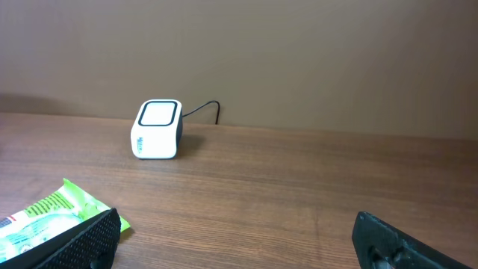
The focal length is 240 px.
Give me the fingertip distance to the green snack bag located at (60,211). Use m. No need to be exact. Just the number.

0.33

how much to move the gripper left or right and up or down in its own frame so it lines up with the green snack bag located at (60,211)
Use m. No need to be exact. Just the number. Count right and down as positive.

[-0.24, 0.16]

